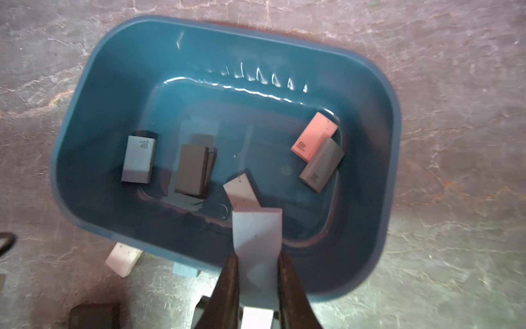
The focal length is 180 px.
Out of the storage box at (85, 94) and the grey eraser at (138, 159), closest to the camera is the storage box.
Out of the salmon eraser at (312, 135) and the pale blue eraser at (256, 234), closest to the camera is the pale blue eraser.
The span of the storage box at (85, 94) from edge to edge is 0.165 m.
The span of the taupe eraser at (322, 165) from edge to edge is 0.025 m.
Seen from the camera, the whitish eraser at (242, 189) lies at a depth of 0.179 m.
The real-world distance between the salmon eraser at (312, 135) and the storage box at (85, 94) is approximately 0.199 m.
